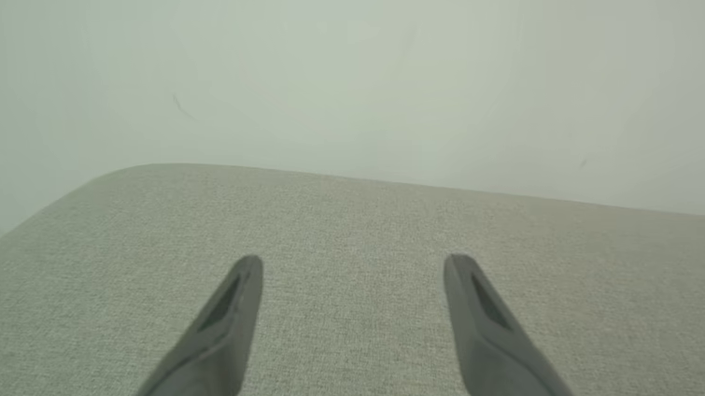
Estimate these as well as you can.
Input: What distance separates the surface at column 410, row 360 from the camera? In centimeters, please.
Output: Approx. 24.4 centimeters.
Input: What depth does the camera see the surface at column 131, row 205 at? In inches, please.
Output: Approx. 16.1 inches.
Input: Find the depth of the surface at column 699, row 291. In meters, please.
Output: Approx. 0.319 meters.
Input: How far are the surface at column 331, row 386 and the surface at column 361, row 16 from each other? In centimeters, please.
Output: Approx. 50.0 centimeters.
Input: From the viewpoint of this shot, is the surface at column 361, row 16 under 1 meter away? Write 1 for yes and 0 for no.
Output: 1
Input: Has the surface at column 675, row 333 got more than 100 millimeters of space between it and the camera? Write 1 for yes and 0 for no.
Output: 1
